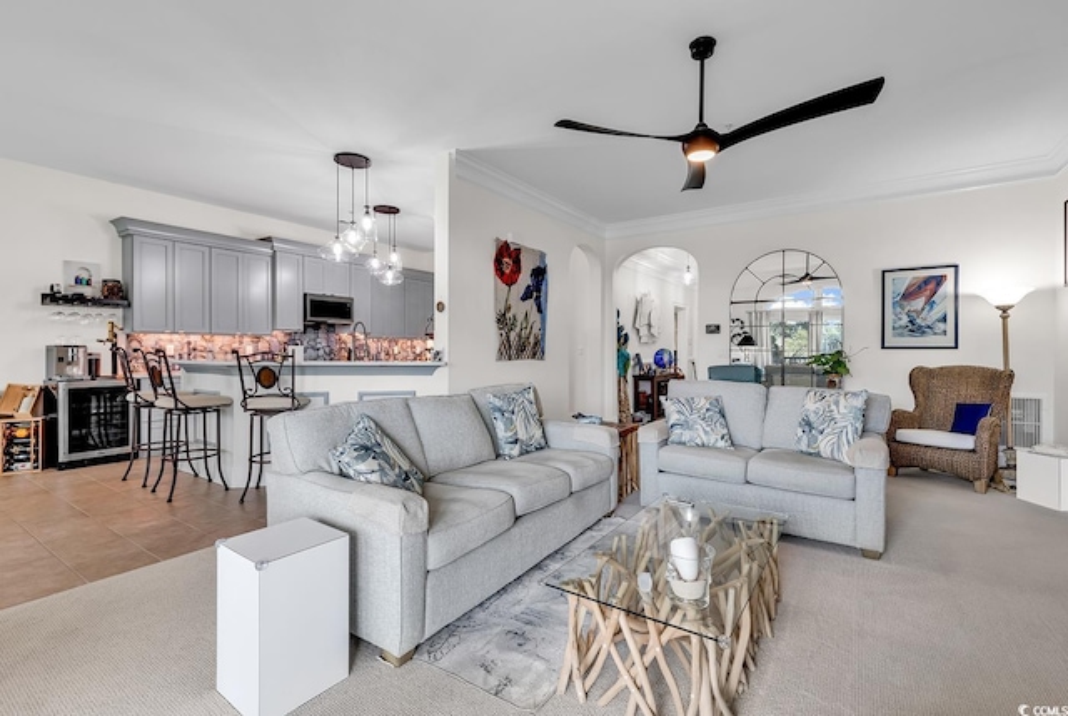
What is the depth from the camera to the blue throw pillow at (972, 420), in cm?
432.8
